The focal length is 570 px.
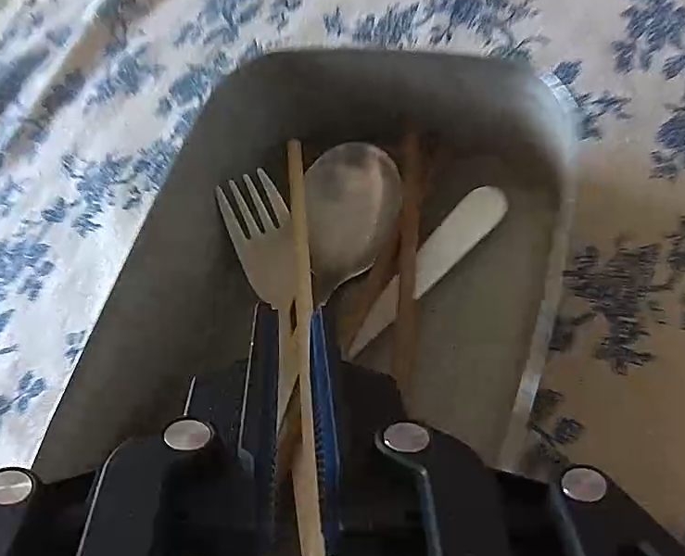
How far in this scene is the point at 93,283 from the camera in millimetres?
237

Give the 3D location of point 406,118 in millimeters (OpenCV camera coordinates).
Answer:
(23, -55, 193)

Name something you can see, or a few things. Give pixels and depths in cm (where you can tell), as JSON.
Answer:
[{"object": "fork", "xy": [252, 218], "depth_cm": 20.3}, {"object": "pale chopstick", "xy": [308, 394]}]

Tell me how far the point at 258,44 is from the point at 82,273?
0.473 feet

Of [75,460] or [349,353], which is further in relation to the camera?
[349,353]

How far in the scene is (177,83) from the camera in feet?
0.91

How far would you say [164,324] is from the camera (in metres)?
0.18

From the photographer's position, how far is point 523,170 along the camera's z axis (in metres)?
0.19

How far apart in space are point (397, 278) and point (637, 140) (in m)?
0.11

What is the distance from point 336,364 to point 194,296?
0.10 metres

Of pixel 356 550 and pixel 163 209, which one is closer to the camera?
pixel 356 550

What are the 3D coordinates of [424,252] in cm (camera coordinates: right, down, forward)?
(2.7, -0.8, 18.7)

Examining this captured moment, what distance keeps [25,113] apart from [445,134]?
0.27 meters

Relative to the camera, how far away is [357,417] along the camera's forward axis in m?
0.09

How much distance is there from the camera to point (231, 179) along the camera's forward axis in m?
0.20

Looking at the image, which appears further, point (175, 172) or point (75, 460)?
point (175, 172)

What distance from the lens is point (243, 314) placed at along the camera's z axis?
0.21m

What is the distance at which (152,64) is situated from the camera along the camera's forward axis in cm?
29.0
